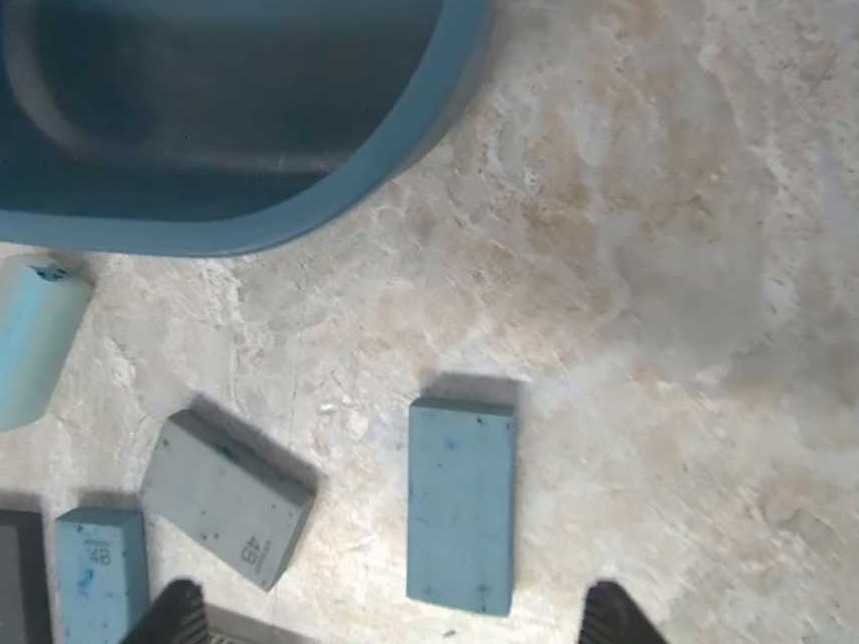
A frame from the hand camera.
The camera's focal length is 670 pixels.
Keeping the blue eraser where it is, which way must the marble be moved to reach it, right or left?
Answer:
Left
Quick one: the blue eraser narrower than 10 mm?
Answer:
No
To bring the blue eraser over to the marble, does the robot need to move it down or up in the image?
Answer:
Up
